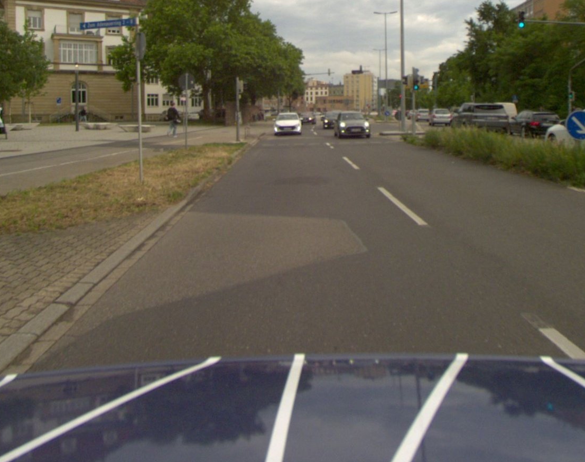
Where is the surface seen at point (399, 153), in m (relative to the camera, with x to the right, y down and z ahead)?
(3.78, -2.76, 16.81)

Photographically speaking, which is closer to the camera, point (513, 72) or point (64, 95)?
point (64, 95)

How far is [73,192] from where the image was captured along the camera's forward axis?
9.39 m

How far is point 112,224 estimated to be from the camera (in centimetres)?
717

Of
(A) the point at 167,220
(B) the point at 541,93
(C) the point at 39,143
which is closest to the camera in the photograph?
(A) the point at 167,220

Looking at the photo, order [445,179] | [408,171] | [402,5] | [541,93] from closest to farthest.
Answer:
[445,179]
[408,171]
[402,5]
[541,93]

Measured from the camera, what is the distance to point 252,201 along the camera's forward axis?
916cm

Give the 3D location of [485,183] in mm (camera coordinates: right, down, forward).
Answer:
(4022, -991, 9995)

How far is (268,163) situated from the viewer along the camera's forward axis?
1509cm

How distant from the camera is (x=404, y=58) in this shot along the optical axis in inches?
1028

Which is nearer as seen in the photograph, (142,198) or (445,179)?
(142,198)

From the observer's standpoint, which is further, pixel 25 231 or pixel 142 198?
pixel 142 198

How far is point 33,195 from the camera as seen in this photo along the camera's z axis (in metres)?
8.92

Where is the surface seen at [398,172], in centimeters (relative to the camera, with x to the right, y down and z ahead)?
(267, -148, 1205)

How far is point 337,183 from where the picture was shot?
35.3 ft

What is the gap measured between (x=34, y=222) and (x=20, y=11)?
5804 centimetres

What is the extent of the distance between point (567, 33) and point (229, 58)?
36312 millimetres

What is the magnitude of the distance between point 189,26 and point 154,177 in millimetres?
39479

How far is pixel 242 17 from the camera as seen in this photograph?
160 feet

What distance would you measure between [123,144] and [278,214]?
15721mm

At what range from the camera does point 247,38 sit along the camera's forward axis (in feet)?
142

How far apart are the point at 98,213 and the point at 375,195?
4.78m

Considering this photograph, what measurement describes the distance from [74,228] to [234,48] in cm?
3830
